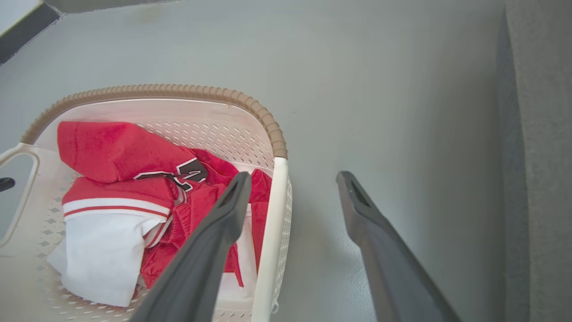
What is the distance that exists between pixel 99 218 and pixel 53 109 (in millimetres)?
123

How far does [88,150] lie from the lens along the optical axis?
233 mm

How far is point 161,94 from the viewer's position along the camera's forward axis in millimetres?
208

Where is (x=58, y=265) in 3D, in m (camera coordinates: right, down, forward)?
(-0.261, 0.121, 0.237)

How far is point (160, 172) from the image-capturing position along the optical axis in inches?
10.30

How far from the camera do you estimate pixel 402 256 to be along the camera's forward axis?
2.58 inches

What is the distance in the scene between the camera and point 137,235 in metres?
0.241

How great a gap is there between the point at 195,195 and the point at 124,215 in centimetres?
7.9

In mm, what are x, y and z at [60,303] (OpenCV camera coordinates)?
(-240, 153, 216)

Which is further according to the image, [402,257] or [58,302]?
[58,302]

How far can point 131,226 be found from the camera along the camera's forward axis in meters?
0.238

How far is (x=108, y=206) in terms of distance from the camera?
23.2 cm

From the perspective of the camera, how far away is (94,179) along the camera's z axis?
0.237 m

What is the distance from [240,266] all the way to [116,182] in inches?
6.74

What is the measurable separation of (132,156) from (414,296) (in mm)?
275

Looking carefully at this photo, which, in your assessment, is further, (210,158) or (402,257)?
(210,158)

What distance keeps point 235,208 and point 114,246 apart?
24.0 centimetres

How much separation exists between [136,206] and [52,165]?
11.8cm

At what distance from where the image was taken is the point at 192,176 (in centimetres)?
28.4

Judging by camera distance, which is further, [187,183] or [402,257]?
[187,183]

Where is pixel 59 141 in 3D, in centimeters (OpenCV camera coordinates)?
(-24.8, -2.0, 23.0)
